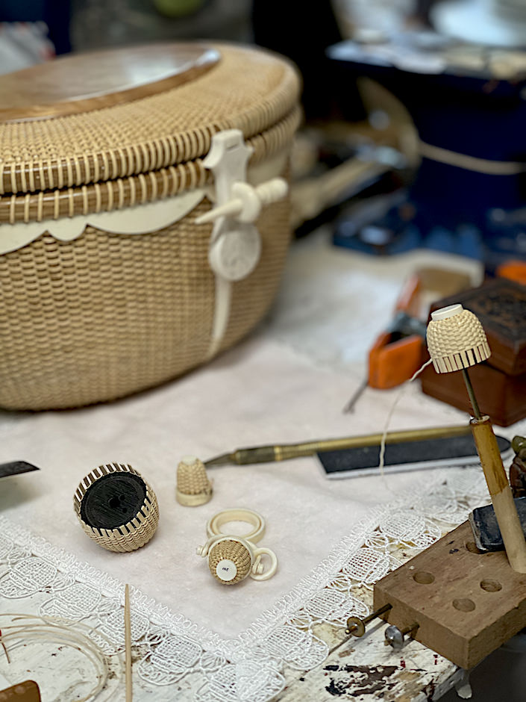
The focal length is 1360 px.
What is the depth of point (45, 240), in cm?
57.0
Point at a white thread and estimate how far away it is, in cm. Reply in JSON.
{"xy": [390, 415], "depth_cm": 58.5}
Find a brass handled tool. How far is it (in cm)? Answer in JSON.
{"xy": [327, 446], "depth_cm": 60.2}
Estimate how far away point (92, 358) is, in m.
0.61
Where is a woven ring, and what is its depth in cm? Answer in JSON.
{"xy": [237, 517], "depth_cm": 56.1}
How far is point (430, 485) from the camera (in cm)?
58.3
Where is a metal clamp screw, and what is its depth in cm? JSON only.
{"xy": [361, 623], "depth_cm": 49.2}
